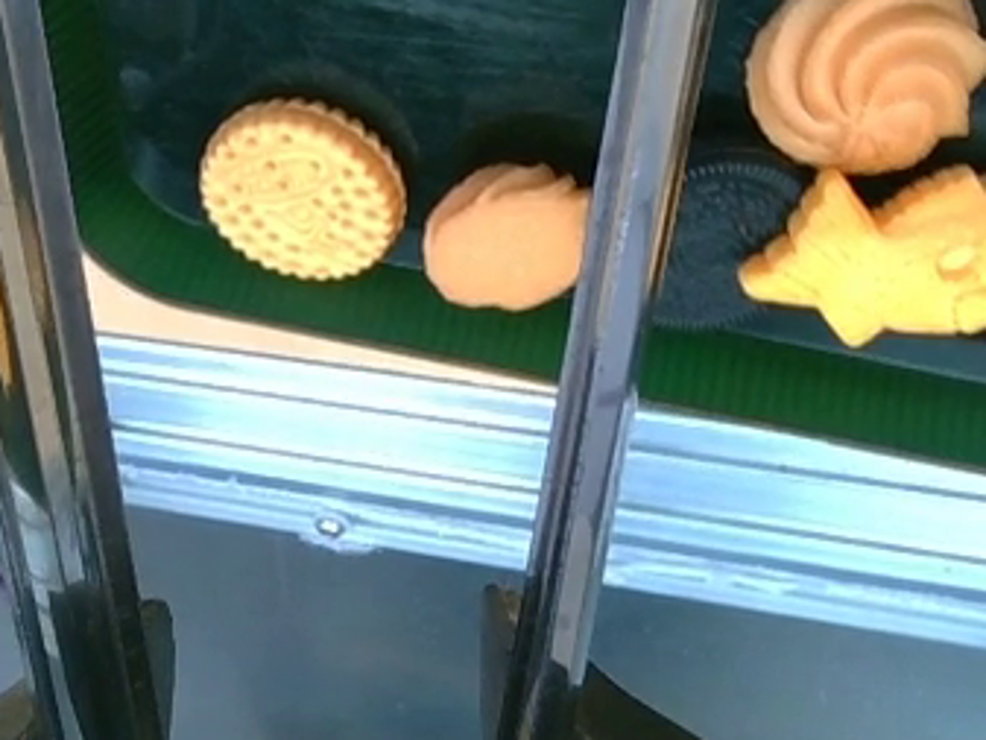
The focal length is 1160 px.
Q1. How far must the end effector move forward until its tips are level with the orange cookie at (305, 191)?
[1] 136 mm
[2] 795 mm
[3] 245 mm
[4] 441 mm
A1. [1] 136 mm

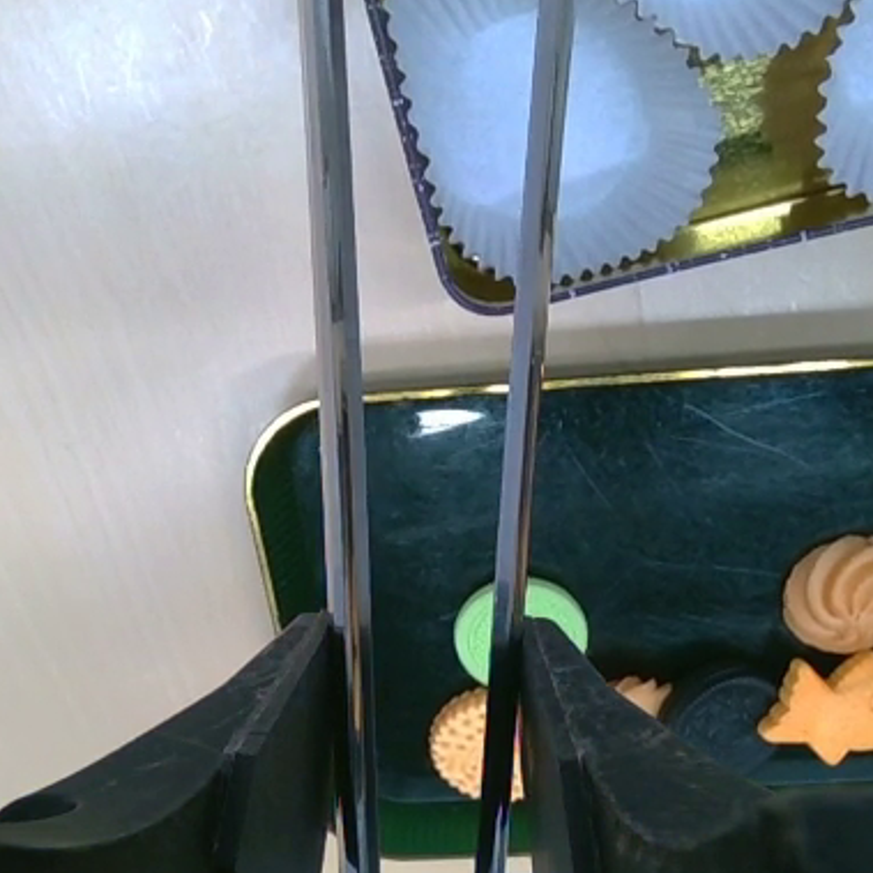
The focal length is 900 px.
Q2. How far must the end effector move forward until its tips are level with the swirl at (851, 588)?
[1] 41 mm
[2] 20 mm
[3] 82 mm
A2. [3] 82 mm

